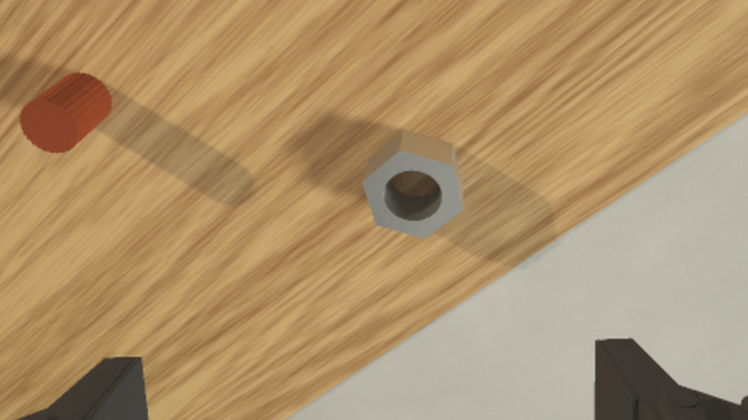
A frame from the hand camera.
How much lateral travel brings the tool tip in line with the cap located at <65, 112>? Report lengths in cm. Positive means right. -10.4
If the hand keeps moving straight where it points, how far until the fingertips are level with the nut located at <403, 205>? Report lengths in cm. 11.3
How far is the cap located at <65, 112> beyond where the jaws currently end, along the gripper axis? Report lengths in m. 0.091
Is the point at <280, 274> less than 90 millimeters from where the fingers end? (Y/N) N
